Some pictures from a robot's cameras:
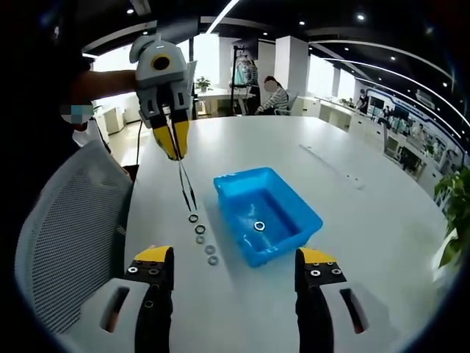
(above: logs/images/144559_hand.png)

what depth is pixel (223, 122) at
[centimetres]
77.5 cm.
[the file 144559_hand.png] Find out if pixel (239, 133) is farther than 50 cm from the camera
Yes.
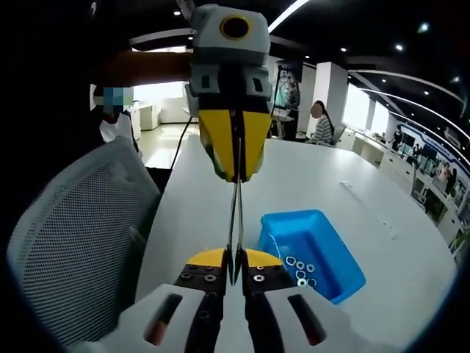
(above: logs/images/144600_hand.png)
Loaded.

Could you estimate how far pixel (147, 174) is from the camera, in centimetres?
30.5 cm.
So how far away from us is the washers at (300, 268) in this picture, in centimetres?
20.0 cm.
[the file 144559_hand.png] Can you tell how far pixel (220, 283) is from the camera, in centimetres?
17.6 cm.
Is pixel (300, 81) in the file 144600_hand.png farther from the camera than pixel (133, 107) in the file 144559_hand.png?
No.
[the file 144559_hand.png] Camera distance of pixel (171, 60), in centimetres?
14.9 cm.
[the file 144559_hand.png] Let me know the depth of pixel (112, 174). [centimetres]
27.6 cm.
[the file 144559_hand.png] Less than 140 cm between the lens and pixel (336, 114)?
No.
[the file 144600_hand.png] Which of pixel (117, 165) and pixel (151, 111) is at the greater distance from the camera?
Pixel (151, 111).
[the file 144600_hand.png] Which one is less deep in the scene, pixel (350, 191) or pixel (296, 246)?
Pixel (296, 246).
